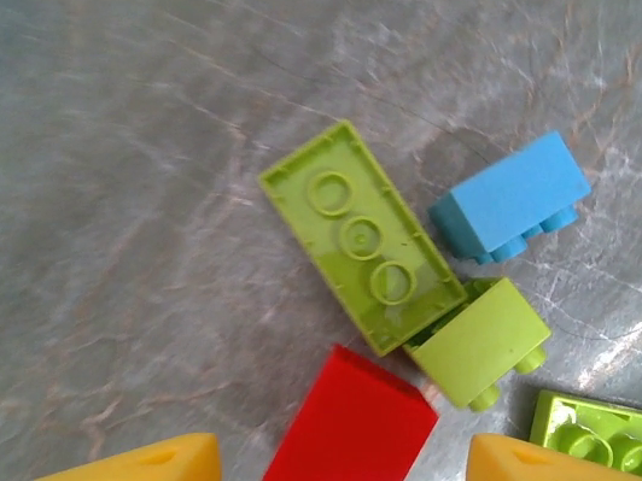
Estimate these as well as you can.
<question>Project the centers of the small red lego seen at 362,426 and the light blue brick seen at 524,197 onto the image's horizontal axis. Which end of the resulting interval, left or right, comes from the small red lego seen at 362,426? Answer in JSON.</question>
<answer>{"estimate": "left"}</answer>
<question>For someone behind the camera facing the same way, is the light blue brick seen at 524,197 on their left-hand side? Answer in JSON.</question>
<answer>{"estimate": "no"}</answer>
